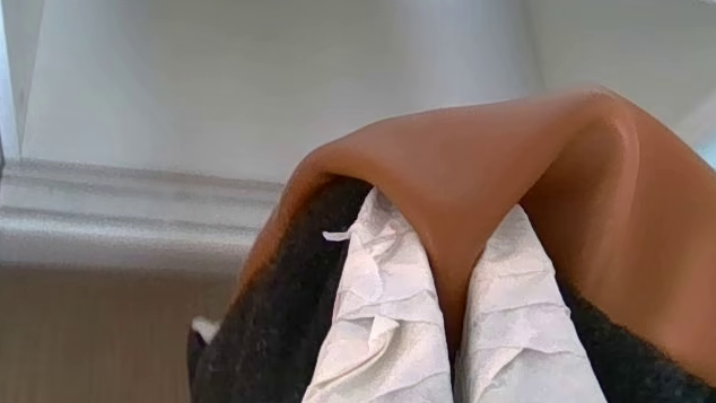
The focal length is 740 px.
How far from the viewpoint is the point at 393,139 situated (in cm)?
12.6

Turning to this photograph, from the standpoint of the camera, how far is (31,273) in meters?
0.87

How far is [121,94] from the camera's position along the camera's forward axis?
917 millimetres

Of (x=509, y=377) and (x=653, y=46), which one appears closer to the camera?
(x=509, y=377)

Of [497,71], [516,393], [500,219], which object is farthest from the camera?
[497,71]

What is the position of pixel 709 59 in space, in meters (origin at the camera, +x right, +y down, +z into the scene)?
(0.377, -0.152, 0.793)

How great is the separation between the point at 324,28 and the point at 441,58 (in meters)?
0.18

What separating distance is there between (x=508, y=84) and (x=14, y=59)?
0.69 meters

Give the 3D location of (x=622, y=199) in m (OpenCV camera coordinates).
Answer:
(0.045, 0.000, 0.124)

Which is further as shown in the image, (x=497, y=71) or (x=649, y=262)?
(x=497, y=71)

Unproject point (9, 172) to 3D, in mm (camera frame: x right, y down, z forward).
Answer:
(-388, -32, 835)

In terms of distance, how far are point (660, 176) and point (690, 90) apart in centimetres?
76.6

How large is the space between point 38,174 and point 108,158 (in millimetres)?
79

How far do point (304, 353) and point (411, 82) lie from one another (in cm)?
98.1

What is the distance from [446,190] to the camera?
11.3 centimetres

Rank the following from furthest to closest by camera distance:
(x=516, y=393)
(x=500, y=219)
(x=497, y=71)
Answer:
(x=497, y=71) → (x=500, y=219) → (x=516, y=393)

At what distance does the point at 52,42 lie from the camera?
914mm

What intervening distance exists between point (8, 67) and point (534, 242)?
711 mm

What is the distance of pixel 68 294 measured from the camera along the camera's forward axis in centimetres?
87.0

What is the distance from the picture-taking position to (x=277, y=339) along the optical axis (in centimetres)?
12.7

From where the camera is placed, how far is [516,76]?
1153mm

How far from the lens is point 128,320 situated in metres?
0.88

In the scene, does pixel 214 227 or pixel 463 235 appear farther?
pixel 214 227
